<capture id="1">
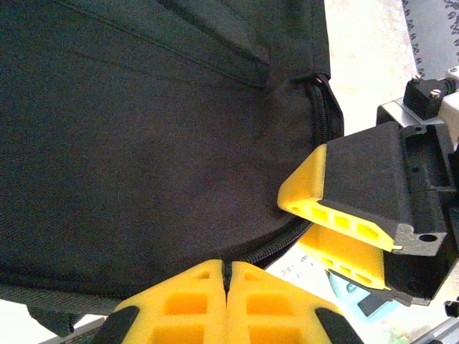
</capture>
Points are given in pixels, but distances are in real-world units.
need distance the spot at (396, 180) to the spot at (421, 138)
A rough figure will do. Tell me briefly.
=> ~4 centimeters
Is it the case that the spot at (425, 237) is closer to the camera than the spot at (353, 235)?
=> yes
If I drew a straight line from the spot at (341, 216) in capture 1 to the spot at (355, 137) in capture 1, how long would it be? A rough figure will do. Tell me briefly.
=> Around 4 centimeters, point to point.
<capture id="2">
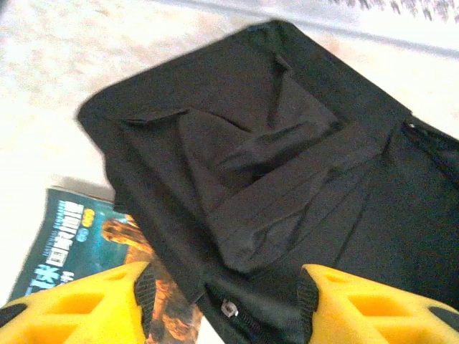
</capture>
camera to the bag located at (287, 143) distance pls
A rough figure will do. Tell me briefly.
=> Its depth is about 31 centimeters.
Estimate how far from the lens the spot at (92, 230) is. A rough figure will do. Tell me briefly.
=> It's about 35 centimeters away.
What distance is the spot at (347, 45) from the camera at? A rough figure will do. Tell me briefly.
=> Maybe 51 centimeters.
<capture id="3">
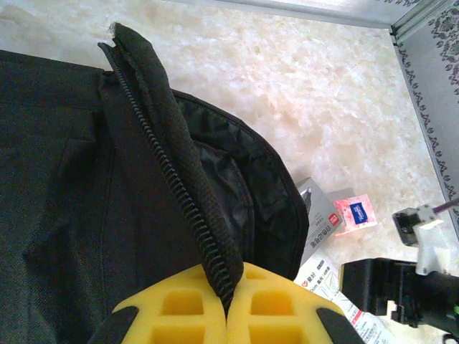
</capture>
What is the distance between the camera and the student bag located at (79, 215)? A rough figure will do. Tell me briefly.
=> Around 31 centimeters.
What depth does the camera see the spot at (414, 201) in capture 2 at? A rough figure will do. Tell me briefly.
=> Around 31 centimeters.
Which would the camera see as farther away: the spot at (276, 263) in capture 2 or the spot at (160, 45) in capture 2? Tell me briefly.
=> That's the spot at (160, 45) in capture 2.
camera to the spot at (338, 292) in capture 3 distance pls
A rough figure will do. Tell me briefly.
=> 44 centimeters from the camera.
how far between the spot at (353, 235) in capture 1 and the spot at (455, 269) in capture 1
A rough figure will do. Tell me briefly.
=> About 4 centimeters apart.
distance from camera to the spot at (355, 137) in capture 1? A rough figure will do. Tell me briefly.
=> About 14 centimeters.
